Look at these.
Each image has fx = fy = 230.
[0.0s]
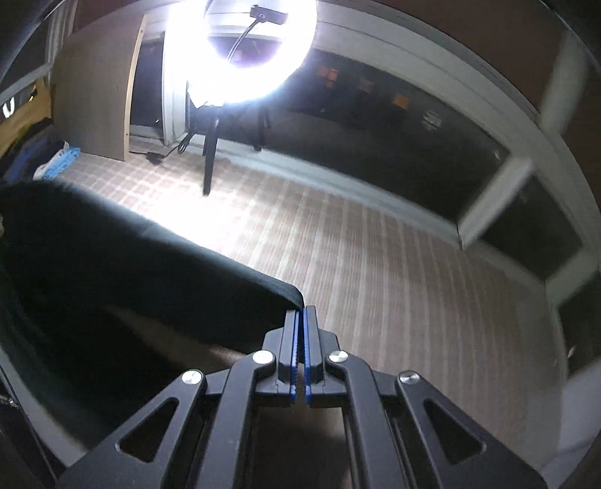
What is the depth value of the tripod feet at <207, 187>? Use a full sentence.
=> The distance from the camera to the tripod feet at <207, 187> is 40.5 centimetres.
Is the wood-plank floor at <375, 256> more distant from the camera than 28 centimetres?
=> Yes.
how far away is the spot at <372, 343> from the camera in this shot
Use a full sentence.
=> The range from the camera to the spot at <372, 343> is 30.7 centimetres.
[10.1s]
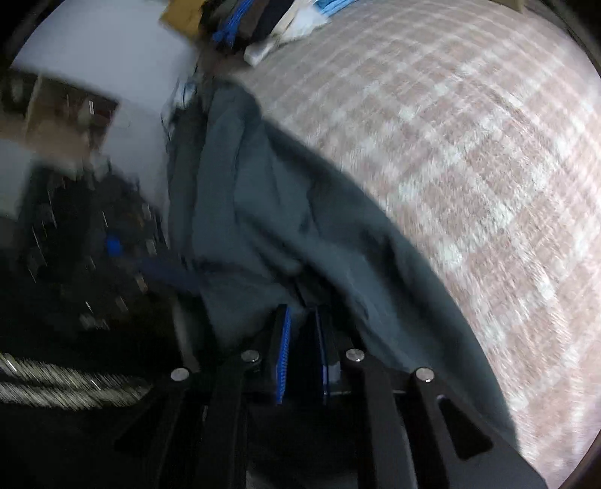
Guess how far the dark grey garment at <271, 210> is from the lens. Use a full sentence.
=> From the viewpoint of this photo, the dark grey garment at <271, 210> is 13.9 centimetres away.
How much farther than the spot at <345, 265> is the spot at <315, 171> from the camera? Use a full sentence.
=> Compared with the spot at <345, 265>, the spot at <315, 171> is farther from the lens by 3.4 centimetres.
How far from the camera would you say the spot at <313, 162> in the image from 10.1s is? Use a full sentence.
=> The range from the camera to the spot at <313, 162> in the image from 10.1s is 14.9 centimetres.
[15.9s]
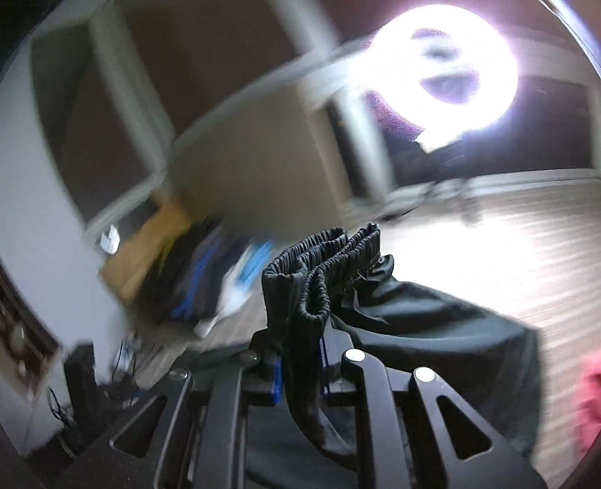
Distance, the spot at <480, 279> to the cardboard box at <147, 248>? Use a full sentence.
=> The Euclidean distance from the spot at <480, 279> to the cardboard box at <147, 248> measures 90.5 centimetres.
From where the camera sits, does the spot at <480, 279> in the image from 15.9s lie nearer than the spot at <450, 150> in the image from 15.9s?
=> Yes.
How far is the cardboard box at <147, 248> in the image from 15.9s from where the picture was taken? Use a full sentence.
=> As far as I can tell, the cardboard box at <147, 248> in the image from 15.9s is 66.9 centimetres from the camera.
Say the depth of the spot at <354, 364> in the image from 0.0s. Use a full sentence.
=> The camera sees the spot at <354, 364> in the image from 0.0s at a depth of 7.1 centimetres.
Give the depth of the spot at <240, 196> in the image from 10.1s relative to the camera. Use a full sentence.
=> The estimated depth of the spot at <240, 196> in the image from 10.1s from the camera is 14.9 centimetres.
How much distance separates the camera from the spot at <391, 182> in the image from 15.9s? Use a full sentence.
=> The estimated depth of the spot at <391, 182> in the image from 15.9s from the camera is 61.2 centimetres.
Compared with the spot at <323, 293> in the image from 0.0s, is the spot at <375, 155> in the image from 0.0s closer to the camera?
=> No.
